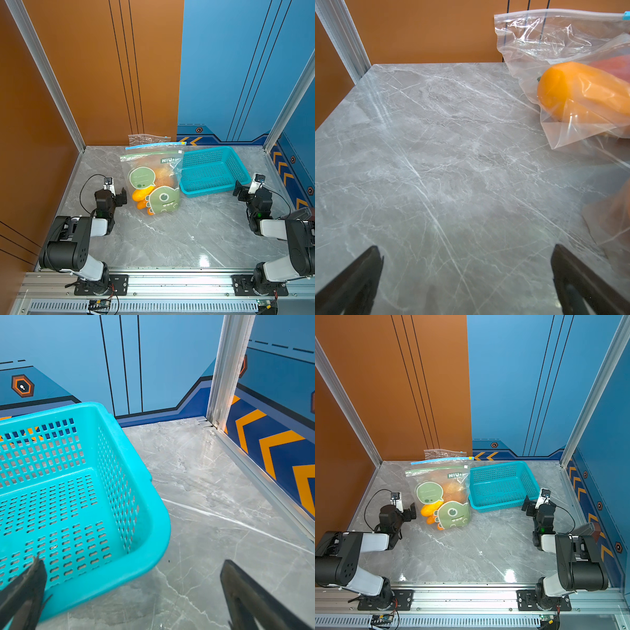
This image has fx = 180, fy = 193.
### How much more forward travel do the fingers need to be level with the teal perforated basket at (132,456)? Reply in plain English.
Something like 3.3 inches.

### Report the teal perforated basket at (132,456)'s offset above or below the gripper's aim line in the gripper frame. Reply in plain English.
Just 1.0 inches up.

